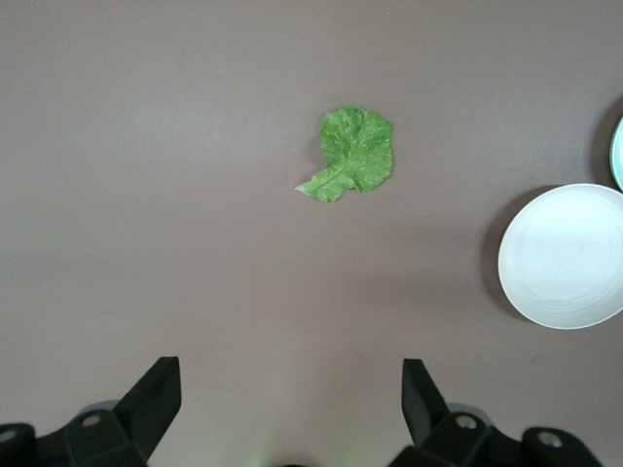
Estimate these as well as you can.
Prompt: please estimate depth for the beige-pink plate at (565, 256)
In cm, please. Round it.
Response: 58 cm.

Prompt: please estimate depth for the surface at (107, 340)
In cm, please. Round it.
Response: 65 cm.

Prompt: please estimate depth for the surface at (205, 309)
In cm, please. Round it.
Response: 63 cm.

